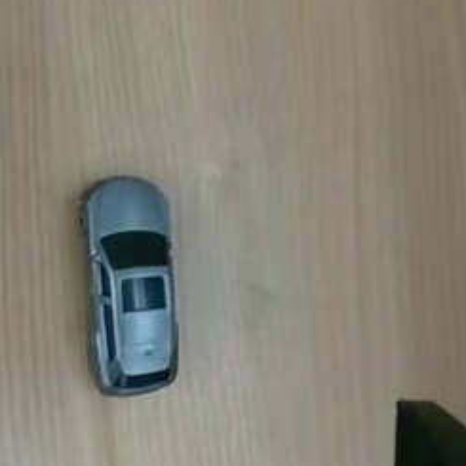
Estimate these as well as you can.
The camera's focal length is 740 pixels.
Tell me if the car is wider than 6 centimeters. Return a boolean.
False
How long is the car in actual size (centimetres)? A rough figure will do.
Approx. 7 centimeters
